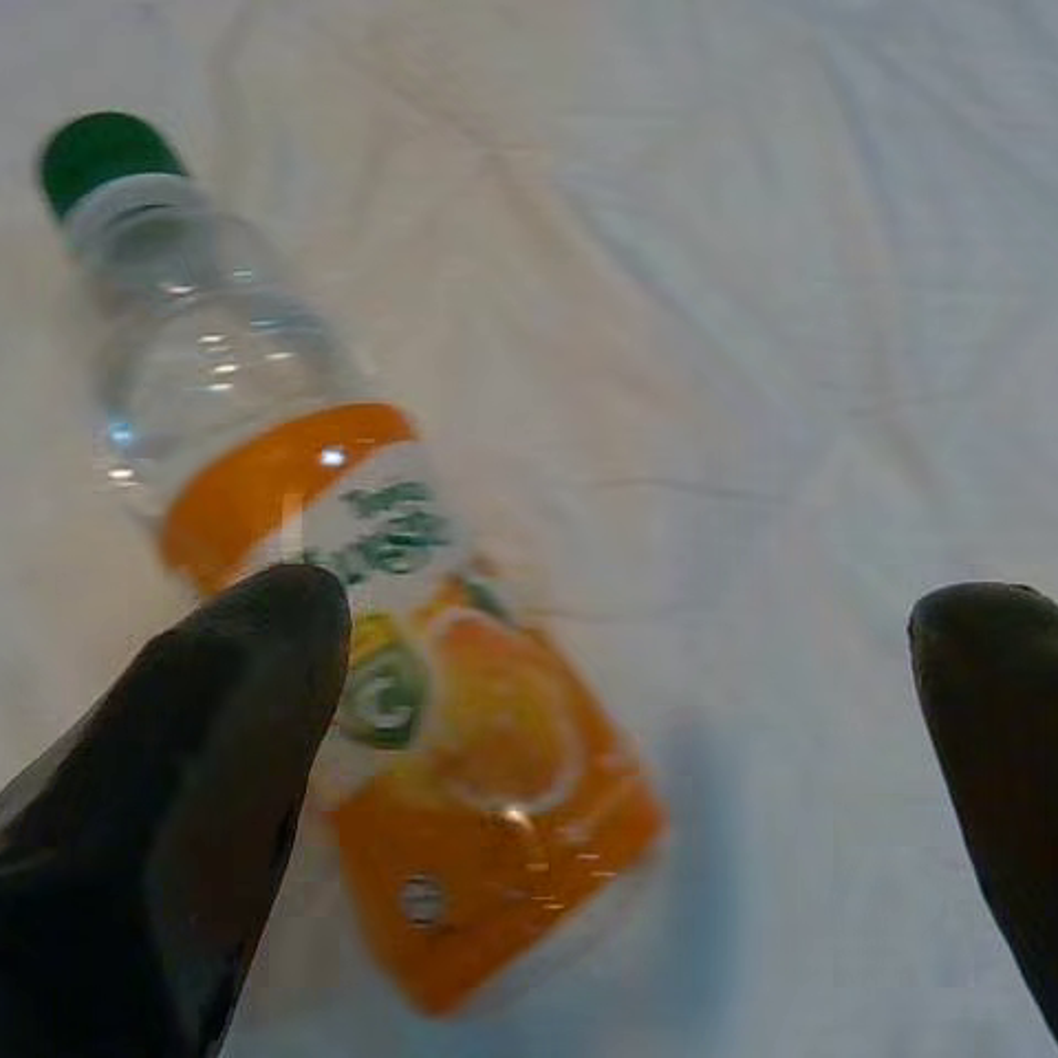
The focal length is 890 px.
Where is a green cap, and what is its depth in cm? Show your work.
Pixel: (102, 148)
Opposite edges: (41, 177), (160, 137)
Apparent span = sqrt((160 - 41)^2 + (177 - 137)^2) = 126 px
Physical span ≈ 2.9 cm
Distance from the camera = focal length * physical span / apparent span = 890 * 2.9 / 126 = 20.5 cm
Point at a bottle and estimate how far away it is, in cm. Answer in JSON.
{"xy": [486, 799], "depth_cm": 16.0}
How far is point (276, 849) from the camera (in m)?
0.080
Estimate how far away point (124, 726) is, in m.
0.066
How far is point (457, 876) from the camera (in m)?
0.159
